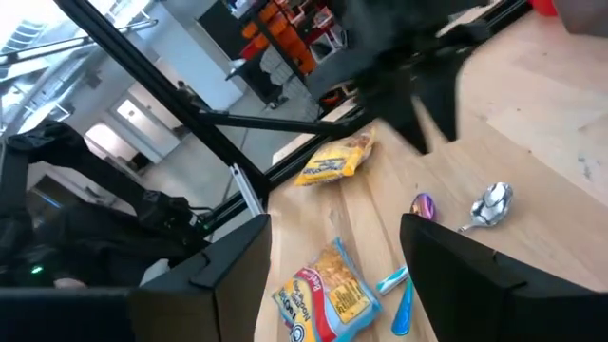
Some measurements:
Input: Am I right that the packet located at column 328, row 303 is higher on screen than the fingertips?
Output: no
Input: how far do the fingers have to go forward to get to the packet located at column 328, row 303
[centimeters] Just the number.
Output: 16.6
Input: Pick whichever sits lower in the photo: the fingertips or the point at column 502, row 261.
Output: the point at column 502, row 261
